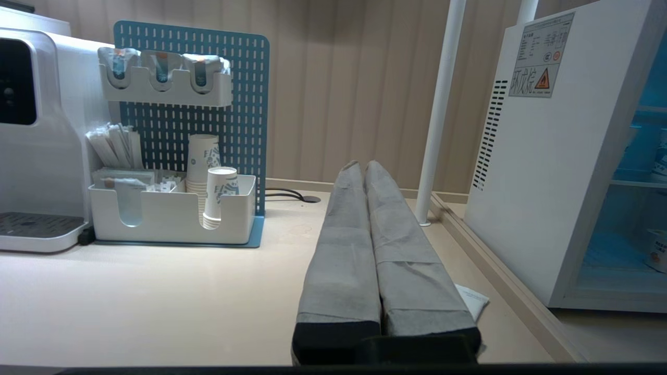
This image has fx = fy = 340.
**Could you estimate how far the spot at pixel x=401, y=136 is from the camera?
A. 118.8 inches
B. 39.4 inches
C. 68.4 inches
D. 206.3 inches**
B.

**Could you estimate how far the spot at pixel x=61, y=347 is from the camera?
A. 32.0 inches
B. 66.6 inches
C. 15.4 inches
D. 7.4 inches**
C.

**Could you estimate how far the spot at pixel x=345, y=102 is from the camera?
A. 38.0 inches
B. 19.3 inches**
A.

**Could you estimate how far the spot at pixel x=167, y=56 is from the camera?
A. 22.9 inches
B. 46.8 inches**
A.

**Could you estimate how far the spot at pixel x=50, y=132 is from the camera?
A. 71.0 inches
B. 12.7 inches
C. 40.0 inches
D. 22.5 inches**
D.

**Could you estimate how far the spot at pixel x=120, y=257 is from the camera?
A. 22.8 inches
B. 12.3 inches**
A.

**How far back from the lens is the spot at pixel x=478, y=191?
A. 50.1 inches
B. 30.4 inches**
B.

